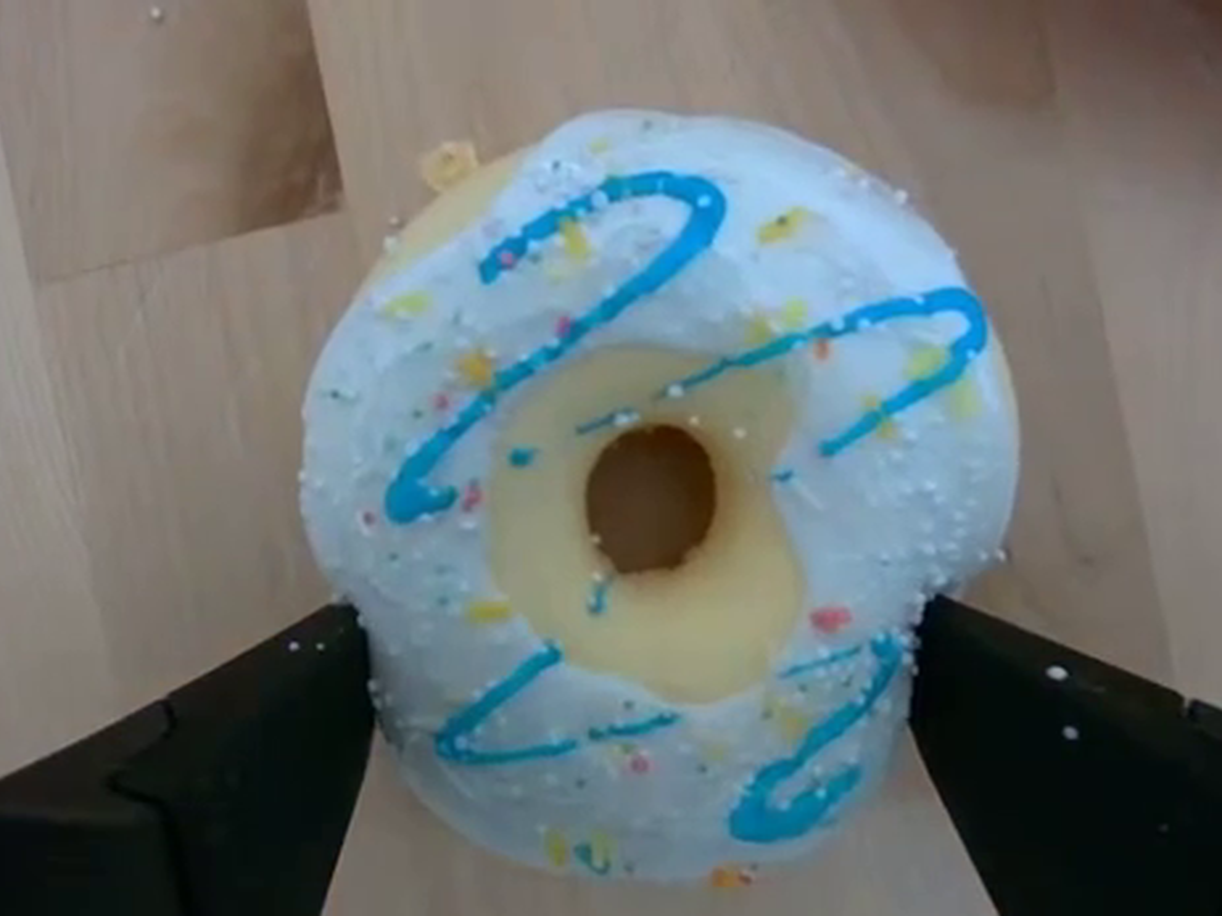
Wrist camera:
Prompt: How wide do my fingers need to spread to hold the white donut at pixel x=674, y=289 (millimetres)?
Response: 69 mm

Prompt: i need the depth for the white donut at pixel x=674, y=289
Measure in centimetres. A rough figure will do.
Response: 9 cm

